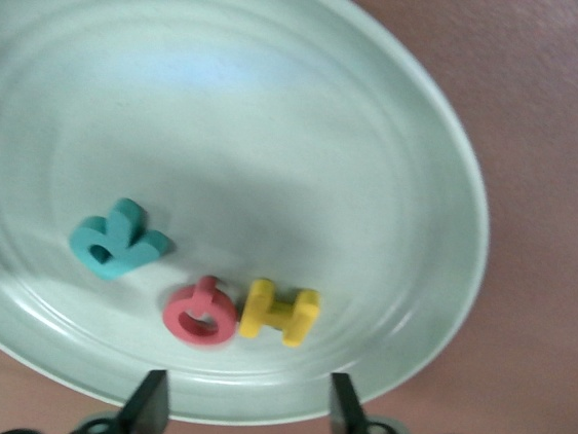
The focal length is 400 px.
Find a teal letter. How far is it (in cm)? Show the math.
Location: (118, 243)
Edges: (95, 216), (138, 266)
Apparent size = sqrt((138 - 95)^2 + (266 - 216)^2) = 66 px
True size: about 2.5 cm
Distance = focal length * true size / apparent size = 400 * 2.5 / 66 = 15.2 cm
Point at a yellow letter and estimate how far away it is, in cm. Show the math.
Location: (280, 312)
Edges: (244, 305), (315, 321)
Apparent size = sqrt((315 - 244)^2 + (321 - 305)^2) = 73 px
True size: about 3.1 cm
Distance = focal length * true size / apparent size = 400 * 3.1 / 73 = 17.0 cm
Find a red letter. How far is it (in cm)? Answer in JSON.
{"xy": [199, 313], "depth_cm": 17.3}
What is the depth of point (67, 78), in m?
0.119
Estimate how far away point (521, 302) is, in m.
0.170
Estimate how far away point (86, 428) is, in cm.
11.2
